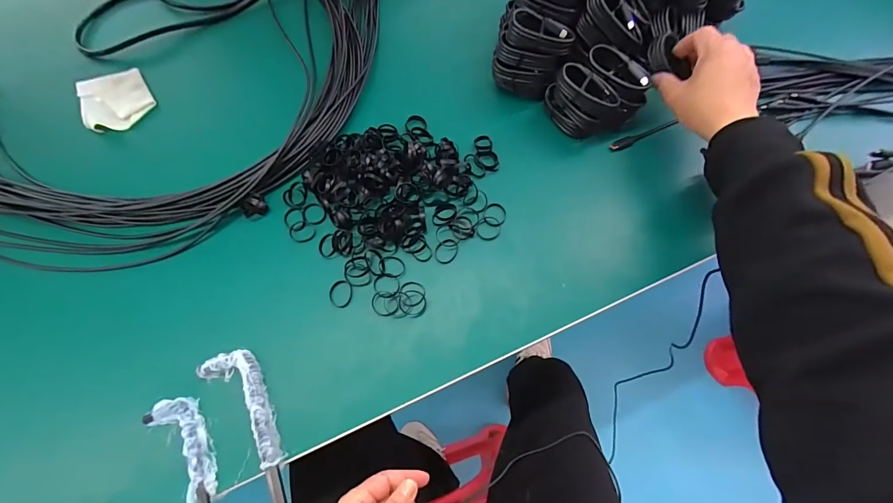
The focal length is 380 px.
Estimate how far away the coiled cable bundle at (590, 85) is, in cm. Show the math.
Endpoints: (548, 114), (631, 59)
Actual span ≈ 11.5 cm
Apparent span = sqrt((631 - 548)^2 + (114 - 59)^2) = 100 px
Depth = focal length * actual span / apparent span = 380 * 11.5 / 100 = 43.7 cm
